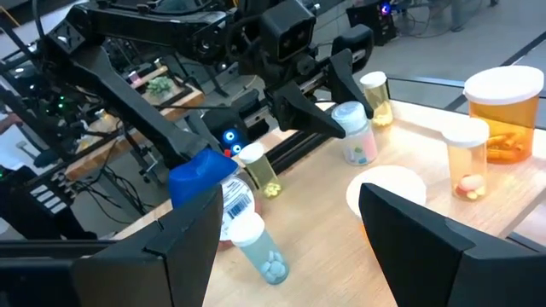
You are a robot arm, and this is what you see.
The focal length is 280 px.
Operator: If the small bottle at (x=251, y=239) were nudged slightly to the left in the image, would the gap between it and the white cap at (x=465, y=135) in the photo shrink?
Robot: no
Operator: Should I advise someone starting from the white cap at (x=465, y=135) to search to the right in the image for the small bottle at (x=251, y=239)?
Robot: no
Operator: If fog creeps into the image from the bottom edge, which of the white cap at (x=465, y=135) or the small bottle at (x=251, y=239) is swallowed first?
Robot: the small bottle
